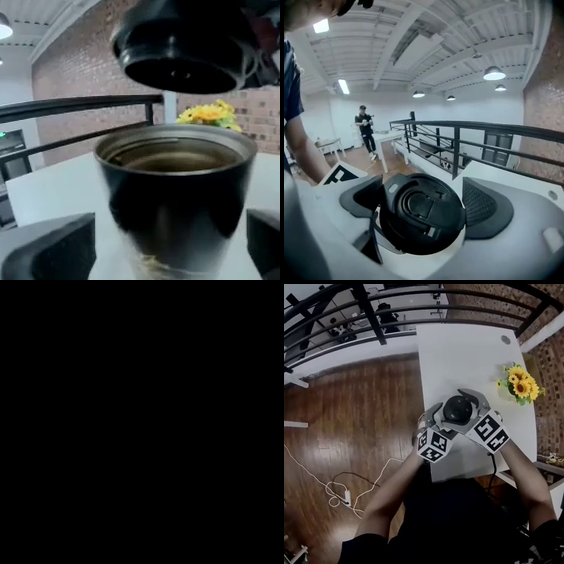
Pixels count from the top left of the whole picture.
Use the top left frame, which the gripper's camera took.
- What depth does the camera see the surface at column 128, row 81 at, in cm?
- 161.8cm
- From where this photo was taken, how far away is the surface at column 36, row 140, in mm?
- 4689mm
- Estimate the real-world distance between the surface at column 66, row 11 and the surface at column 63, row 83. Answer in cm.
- 123.7cm
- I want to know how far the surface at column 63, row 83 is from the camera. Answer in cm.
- 273.7cm
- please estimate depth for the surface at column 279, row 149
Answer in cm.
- 81.5cm
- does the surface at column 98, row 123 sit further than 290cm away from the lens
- no
